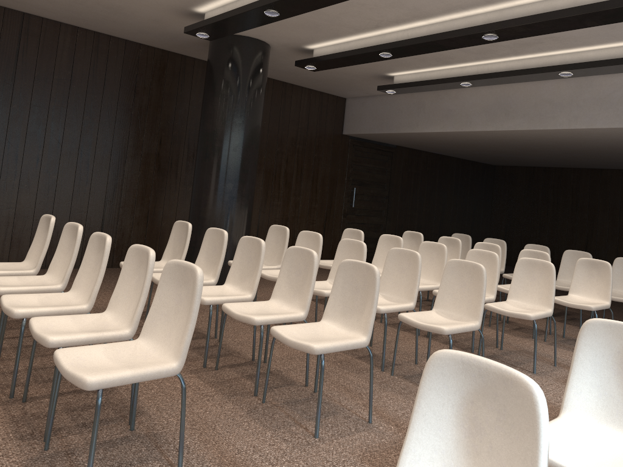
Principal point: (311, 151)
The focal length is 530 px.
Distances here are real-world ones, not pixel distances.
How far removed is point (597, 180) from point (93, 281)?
11.3 meters

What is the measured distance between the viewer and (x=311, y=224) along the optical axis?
964 cm

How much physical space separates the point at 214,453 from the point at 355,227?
26.1 feet

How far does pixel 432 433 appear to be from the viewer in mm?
1522

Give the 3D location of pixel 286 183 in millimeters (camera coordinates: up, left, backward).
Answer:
(-559, 428, -9270)

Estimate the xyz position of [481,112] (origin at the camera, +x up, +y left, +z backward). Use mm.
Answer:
(571, -2529, -7931)

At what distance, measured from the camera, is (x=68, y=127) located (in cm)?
692

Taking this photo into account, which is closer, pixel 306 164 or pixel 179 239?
pixel 179 239

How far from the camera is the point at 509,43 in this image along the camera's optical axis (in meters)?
5.88

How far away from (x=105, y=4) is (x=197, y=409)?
4558mm

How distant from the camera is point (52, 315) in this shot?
313 centimetres

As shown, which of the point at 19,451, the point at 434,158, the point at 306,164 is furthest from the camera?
the point at 434,158

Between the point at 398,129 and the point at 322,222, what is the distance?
2238 millimetres

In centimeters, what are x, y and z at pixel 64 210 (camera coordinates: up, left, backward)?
(-76, 320, -690)

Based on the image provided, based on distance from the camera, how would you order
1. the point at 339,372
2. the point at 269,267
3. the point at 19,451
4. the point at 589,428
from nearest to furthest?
the point at 589,428 < the point at 19,451 < the point at 339,372 < the point at 269,267

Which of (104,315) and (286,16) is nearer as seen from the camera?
(104,315)

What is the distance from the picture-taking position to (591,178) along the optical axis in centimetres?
1184

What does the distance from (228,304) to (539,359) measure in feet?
9.95

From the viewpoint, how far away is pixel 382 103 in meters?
9.46

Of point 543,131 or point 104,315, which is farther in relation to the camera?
point 543,131

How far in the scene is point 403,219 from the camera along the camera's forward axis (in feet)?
37.1

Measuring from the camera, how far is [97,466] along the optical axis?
237 centimetres

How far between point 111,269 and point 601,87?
267 inches
